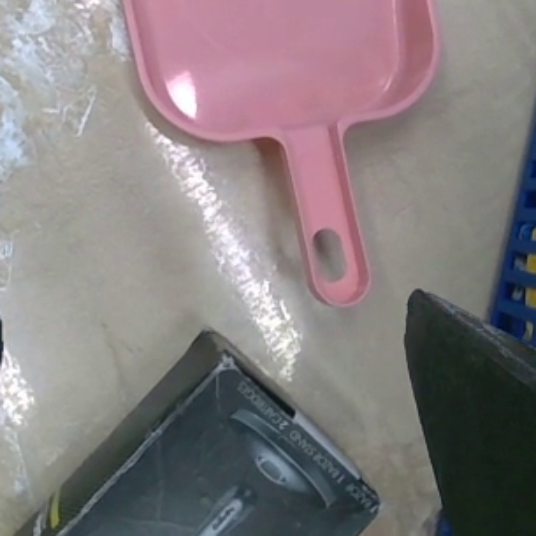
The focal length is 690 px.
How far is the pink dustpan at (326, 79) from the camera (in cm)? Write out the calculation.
Actual size: about 12.9 cm
Endpoints: (162, 113), (437, 57)
Apparent size = sqrt((437 - 162)^2 + (113 - 57)^2) = 281 px
Depth = focal length * actual size / apparent size = 690 * 12.9 / 281 = 31.7 cm
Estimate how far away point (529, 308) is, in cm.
30.8
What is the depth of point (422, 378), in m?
0.137
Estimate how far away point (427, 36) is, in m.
0.320
